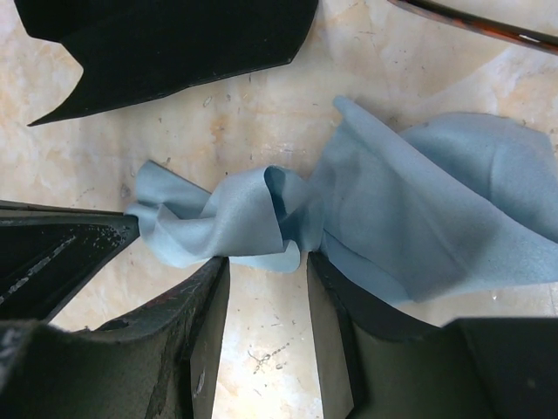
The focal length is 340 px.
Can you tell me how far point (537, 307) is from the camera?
113mm

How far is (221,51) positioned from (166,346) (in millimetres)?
119

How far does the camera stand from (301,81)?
5.60 inches

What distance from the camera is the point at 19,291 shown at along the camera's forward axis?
6.24 inches

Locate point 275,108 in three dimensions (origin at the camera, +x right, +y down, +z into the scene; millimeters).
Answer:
(-1, -46, 150)

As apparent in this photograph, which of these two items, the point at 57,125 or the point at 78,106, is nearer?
the point at 78,106

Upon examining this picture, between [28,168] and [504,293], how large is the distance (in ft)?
1.048

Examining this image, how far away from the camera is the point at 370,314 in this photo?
0.081 metres

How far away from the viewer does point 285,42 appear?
0.400ft

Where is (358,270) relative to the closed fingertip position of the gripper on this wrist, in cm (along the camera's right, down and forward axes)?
(3.7, 0.4, -0.8)

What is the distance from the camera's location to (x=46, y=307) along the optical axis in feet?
0.551

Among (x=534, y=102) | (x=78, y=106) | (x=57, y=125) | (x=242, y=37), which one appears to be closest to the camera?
(x=534, y=102)

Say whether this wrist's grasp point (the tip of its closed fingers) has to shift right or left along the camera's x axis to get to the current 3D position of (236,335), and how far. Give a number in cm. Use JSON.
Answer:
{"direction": "left", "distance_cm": 1.9}

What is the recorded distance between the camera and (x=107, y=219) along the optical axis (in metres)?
0.185

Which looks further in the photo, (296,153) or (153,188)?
(153,188)

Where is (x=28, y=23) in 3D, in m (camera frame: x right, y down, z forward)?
(-0.136, -0.103, 0.184)

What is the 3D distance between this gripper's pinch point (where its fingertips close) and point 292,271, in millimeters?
14

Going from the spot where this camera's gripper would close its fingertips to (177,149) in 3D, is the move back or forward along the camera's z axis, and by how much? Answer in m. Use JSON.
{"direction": "forward", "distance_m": 0.034}

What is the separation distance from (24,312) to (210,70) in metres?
0.144

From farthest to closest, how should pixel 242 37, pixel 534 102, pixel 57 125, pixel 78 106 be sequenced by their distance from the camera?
pixel 57 125
pixel 78 106
pixel 242 37
pixel 534 102

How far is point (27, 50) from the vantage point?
240 millimetres

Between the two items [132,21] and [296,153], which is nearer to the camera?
[296,153]

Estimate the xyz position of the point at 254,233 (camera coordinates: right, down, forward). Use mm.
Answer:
(-9, 8, 131)

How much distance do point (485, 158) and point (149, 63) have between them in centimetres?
15.5

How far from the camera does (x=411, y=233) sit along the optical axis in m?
0.120

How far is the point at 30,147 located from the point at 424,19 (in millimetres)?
281

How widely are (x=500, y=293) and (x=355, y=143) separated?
0.243 feet
